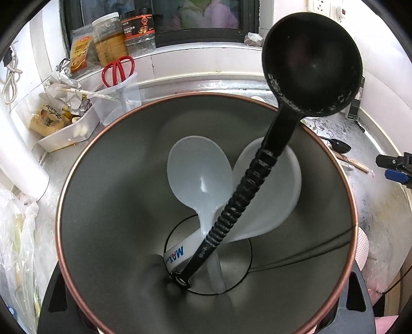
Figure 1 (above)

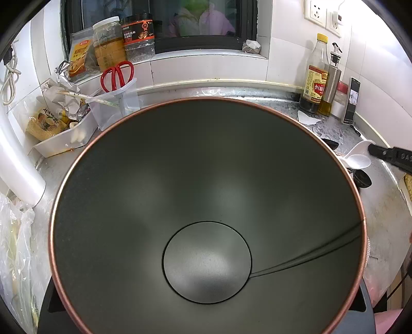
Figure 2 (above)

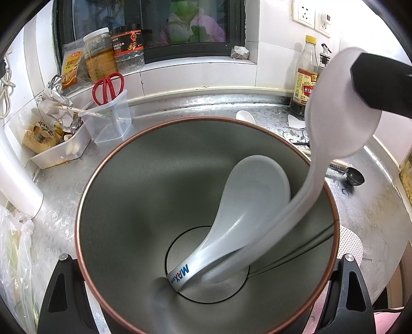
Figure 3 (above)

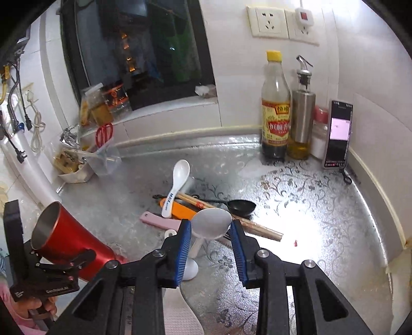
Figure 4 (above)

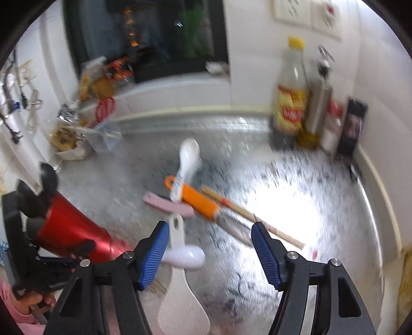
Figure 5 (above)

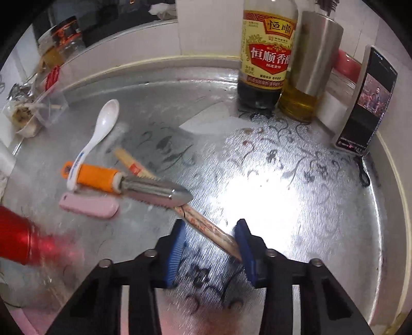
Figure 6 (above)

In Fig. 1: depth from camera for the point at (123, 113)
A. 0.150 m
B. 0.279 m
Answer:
B. 0.279 m
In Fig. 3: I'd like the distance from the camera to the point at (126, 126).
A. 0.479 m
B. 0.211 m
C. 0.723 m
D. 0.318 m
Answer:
D. 0.318 m
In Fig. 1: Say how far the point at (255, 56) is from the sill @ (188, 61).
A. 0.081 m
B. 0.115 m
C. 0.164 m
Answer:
C. 0.164 m
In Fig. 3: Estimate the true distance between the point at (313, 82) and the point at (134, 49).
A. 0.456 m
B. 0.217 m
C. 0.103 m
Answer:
A. 0.456 m
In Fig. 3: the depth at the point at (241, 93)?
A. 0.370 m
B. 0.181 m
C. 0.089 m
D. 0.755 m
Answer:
A. 0.370 m
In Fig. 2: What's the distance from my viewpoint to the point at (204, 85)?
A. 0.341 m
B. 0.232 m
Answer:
A. 0.341 m
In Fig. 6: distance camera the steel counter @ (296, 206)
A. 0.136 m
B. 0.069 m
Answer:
A. 0.136 m
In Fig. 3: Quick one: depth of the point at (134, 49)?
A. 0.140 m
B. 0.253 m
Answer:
B. 0.253 m
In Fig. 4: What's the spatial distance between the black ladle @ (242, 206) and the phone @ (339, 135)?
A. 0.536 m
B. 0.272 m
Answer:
B. 0.272 m
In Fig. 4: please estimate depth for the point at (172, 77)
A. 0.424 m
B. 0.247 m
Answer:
A. 0.424 m
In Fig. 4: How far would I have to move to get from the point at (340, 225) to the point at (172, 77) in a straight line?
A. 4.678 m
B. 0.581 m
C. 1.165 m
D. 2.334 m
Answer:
B. 0.581 m
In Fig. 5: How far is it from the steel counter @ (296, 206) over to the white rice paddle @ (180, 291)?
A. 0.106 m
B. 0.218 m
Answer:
B. 0.218 m
